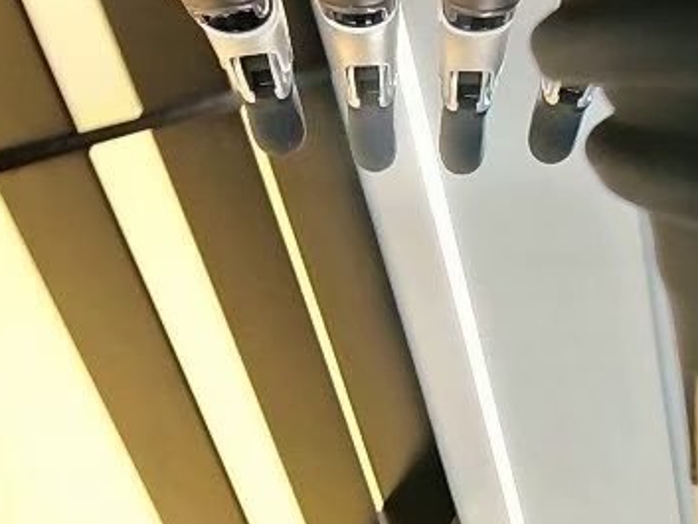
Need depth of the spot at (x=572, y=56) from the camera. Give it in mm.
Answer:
63
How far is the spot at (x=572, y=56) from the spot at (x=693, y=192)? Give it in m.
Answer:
0.019
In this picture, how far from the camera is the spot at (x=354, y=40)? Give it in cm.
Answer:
14.8
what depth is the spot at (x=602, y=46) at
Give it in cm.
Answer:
5.9
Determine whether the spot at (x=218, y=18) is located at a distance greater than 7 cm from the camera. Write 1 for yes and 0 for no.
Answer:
1
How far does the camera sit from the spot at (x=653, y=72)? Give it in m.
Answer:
0.056
